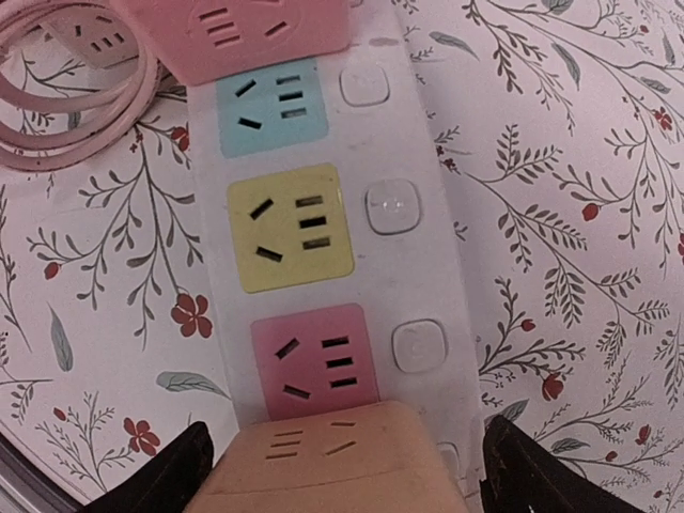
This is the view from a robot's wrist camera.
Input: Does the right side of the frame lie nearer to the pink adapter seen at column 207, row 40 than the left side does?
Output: No
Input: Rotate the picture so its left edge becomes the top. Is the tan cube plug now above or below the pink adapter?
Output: Below
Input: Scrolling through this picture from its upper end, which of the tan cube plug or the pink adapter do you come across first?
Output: The pink adapter
